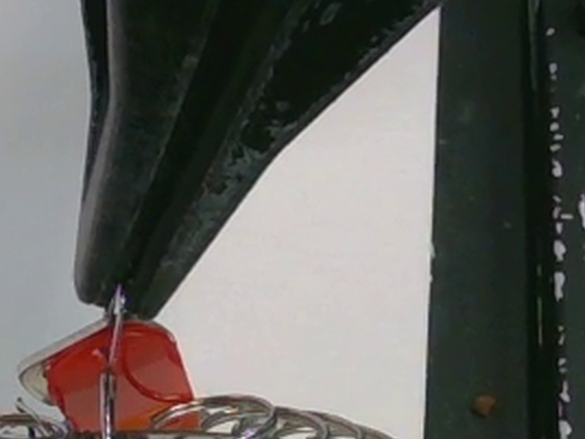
Input: What is the depth value of point (31, 42)?
1) 758 millimetres
2) 2487 millimetres
3) 419 millimetres
4) 1373 millimetres
Output: 3)
Input: What is the depth value of point (260, 221)?
1) 588 millimetres
2) 214 millimetres
3) 355 millimetres
Output: 3)
Input: What is the depth value of point (383, 167)?
1) 368 millimetres
2) 190 millimetres
Output: 1)
Input: What is the depth value of point (136, 324)?
1) 75 millimetres
2) 143 millimetres
Output: 2)
Input: What is the depth value of point (153, 121)?
1) 107 millimetres
2) 225 millimetres
Output: 1)
Input: What is the depth value of point (461, 31)?
1) 830 millimetres
2) 415 millimetres
Output: 2)
Input: Give me the depth of point (249, 389).
1) 1474 millimetres
2) 315 millimetres
3) 146 millimetres
4) 681 millimetres
Output: 2)
